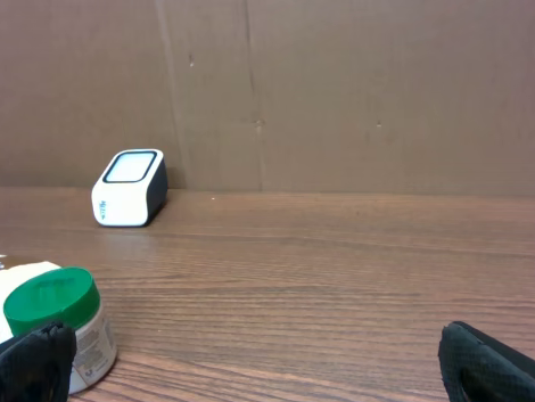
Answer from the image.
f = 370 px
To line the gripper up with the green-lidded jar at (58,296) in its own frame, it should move 161 mm left and 113 mm down.
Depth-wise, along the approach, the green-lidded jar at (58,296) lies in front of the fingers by 157 mm.
